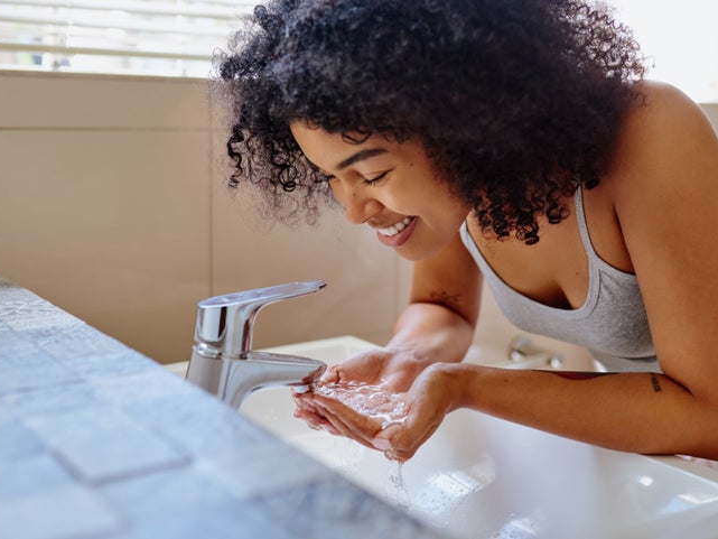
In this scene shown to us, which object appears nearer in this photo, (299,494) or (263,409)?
(299,494)

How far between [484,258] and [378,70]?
430 millimetres

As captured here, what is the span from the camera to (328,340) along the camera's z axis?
1307mm

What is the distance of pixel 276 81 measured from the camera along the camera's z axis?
35.4 inches

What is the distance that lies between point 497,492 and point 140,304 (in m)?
0.57

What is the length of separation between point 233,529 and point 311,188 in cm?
77

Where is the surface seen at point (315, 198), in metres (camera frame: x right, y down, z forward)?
(-0.06, -0.09, 1.16)

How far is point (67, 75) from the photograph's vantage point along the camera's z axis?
1159 millimetres

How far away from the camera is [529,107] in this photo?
0.85 m

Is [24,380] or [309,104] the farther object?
[309,104]

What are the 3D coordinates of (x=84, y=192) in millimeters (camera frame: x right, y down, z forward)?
(-362, -102, 1188)

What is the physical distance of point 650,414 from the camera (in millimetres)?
876

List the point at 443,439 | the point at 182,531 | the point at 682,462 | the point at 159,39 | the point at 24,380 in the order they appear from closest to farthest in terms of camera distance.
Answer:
the point at 182,531
the point at 24,380
the point at 682,462
the point at 443,439
the point at 159,39

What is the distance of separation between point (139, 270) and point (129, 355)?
0.65 m

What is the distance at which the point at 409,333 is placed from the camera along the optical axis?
1195 mm

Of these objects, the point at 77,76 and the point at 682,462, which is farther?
the point at 77,76

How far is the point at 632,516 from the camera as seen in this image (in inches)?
33.1

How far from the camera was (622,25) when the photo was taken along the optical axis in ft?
3.19

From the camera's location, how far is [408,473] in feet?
3.40

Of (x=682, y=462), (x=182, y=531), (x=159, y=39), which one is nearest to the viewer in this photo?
(x=182, y=531)

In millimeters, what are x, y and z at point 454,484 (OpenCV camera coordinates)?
(106, 240, 1002)

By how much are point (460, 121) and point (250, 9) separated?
0.59 meters

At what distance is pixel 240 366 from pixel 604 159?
17.1 inches
